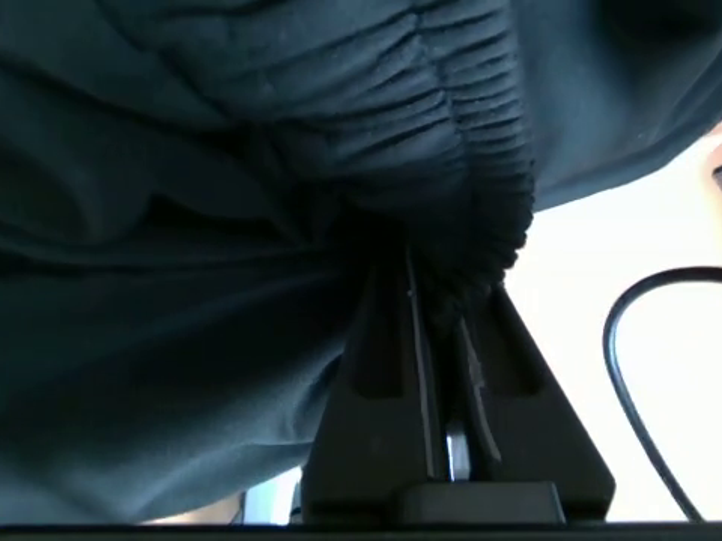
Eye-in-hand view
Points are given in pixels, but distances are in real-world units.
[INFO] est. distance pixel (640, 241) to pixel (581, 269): 0.2 meters
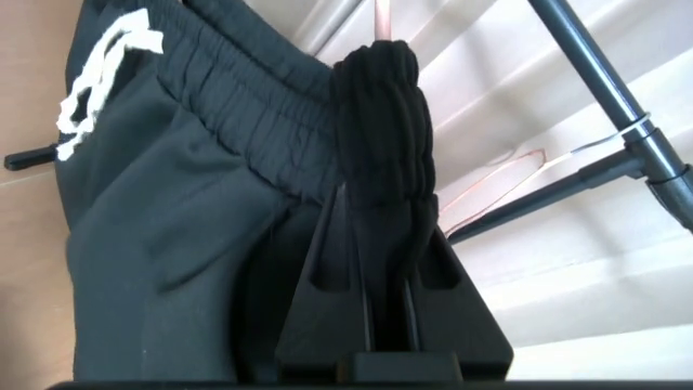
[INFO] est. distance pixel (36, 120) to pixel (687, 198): 1.6 meters
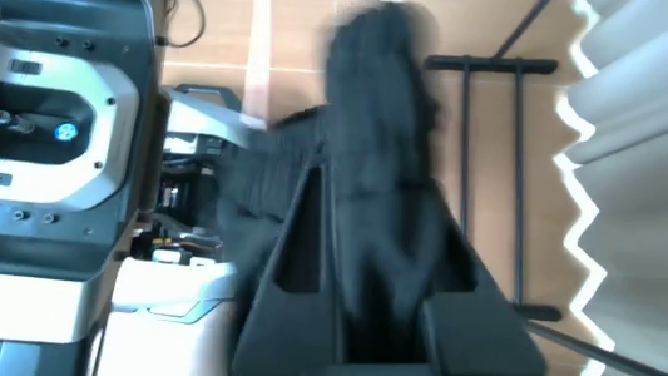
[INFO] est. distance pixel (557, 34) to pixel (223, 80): 1.1 meters
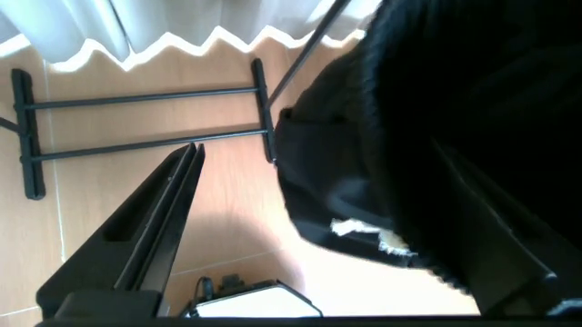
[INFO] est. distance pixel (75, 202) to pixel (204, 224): 0.4 meters
